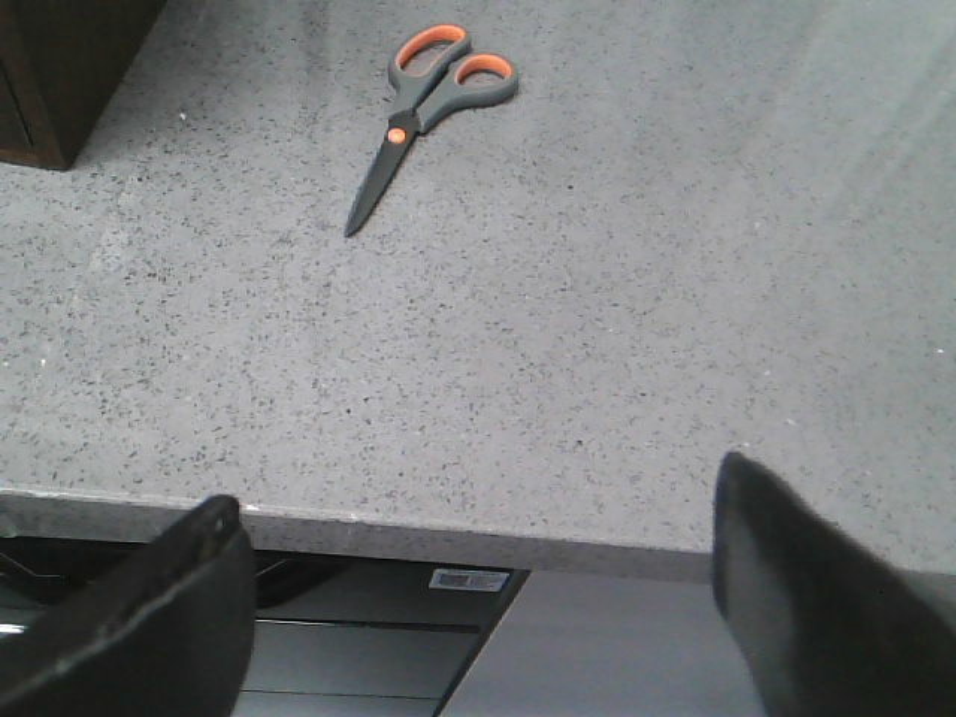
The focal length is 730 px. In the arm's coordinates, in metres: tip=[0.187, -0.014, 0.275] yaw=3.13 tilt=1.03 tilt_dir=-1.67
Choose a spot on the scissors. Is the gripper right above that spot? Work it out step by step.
Scissors: at (433, 93)
Spot straight below the gripper: below the picture
Offset right in the picture ≈ -0.006 m
Offset up in the picture ≈ 0.350 m
Picture right, in the arm's axes = (cos(yaw), sin(yaw)) = (cos(3.13), sin(3.13)) = (-1.000, 0.012)
Picture up, in the arm's axes = (-sin(yaw), cos(yaw)) = (-0.012, -1.000)
Move = offset right × picture right + offset up × picture up = -0.006 × (-1.000, 0.012) + 0.350 × (-0.012, -1.000) = (0.002, -0.350) m
New position = tip + move = (0.187, -0.014) + (0.002, -0.350) = (0.189, -0.364) m
Length of the move = √(0.002² + (-0.350)²) = 0.350 m
Lined up (within 0.02 m)? 0.350 ≥ 0.02, so no
